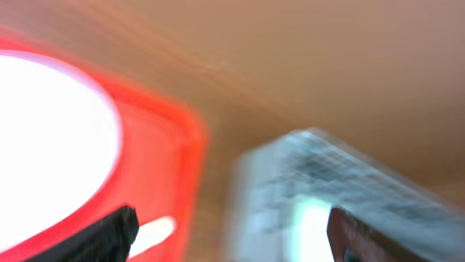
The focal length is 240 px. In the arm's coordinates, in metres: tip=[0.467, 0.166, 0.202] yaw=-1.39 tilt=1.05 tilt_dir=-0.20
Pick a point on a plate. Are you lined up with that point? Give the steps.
Plate: pixel (50, 138)
Going straight down, the gripper lands at: (124, 243)
Gap right in the image: about -0.098 m
Gap up in the image: about 0.098 m
Image right, in the arm's axes = (cos(yaw), sin(yaw)) = (cos(-1.39), sin(-1.39)) = (0.180, -0.984)
Image up, in the arm's axes = (-sin(yaw), cos(yaw)) = (0.984, 0.180)
Move = gap right * image right + gap up * image up = -0.098 * (0.180, -0.984) + 0.098 * (0.984, 0.180) = (0.079, 0.114) m
Goal = tip + move = (0.467, 0.166) + (0.079, 0.114) = (0.546, 0.280) m
Distance to move = sqrt(0.079^2 + 0.114^2) = 0.139 m
Lined up (within 0.02 m)? 0.139 >= 0.02, so no
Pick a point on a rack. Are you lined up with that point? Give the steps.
Rack: pixel (341, 175)
Going straight down, the gripper lands at: (124, 243)
Gap right in the image: about 0.286 m
Gap up in the image: about 0.104 m
Image right, in the arm's axes = (cos(yaw), sin(yaw)) = (cos(-1.39), sin(-1.39)) = (0.180, -0.984)
Image up, in the arm's axes = (-sin(yaw), cos(yaw)) = (0.984, 0.180)
Move = gap right * image right + gap up * image up = 0.286 * (0.180, -0.984) + 0.104 * (0.984, 0.180) = (0.154, -0.263) m
Goal = tip + move = (0.467, 0.166) + (0.154, -0.263) = (0.621, -0.097) m
Distance to move = sqrt(0.154^2 + (-0.263)^2) = 0.305 m
Lined up (within 0.02 m)? 0.305 >= 0.02, so no
